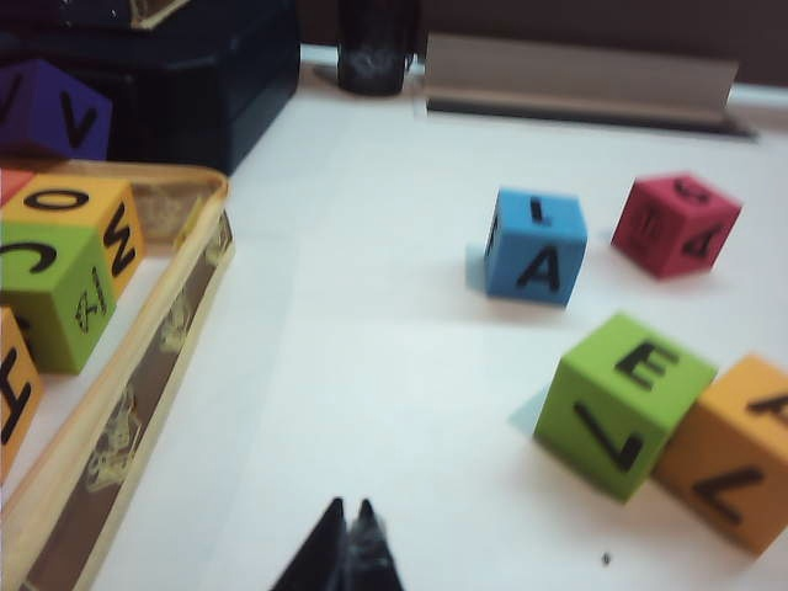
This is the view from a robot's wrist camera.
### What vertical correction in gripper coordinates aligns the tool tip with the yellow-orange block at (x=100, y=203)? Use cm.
Down 2.2 cm.

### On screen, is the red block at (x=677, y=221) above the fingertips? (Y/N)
Y.

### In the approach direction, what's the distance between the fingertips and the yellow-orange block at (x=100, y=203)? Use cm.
21.8 cm.

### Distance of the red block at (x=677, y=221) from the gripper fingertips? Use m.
0.334 m.

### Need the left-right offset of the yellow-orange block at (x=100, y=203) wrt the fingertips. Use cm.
Left 15.4 cm.

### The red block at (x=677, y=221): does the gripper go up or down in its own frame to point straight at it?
Down.

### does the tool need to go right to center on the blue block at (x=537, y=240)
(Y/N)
Y.

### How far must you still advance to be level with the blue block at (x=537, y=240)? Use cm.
23.4 cm.

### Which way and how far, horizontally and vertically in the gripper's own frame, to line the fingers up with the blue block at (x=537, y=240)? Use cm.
Right 8.4 cm / down 4.8 cm.

